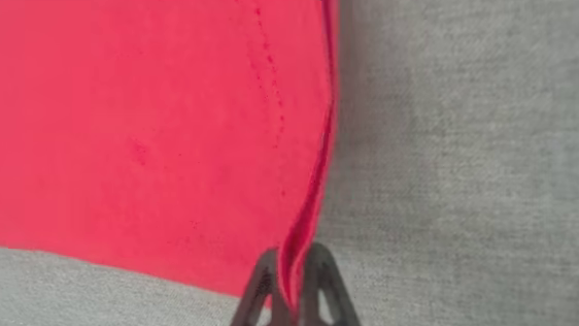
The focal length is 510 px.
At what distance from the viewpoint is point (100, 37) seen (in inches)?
4.91

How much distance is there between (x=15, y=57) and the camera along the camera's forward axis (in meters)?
0.14

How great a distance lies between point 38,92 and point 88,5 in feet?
0.10

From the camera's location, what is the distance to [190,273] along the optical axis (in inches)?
5.03

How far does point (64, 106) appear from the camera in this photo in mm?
136

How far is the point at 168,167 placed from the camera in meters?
0.12

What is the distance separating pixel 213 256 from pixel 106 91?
0.161ft

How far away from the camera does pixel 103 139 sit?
0.13 m

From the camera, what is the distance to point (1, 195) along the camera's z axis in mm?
159

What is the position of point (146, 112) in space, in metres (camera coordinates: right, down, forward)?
(-0.034, -0.012, 0.122)

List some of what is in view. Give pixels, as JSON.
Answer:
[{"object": "red hem", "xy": [303, 111]}]

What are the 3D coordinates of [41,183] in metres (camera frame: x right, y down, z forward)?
(-0.072, 0.006, 0.147)

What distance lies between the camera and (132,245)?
0.14 meters
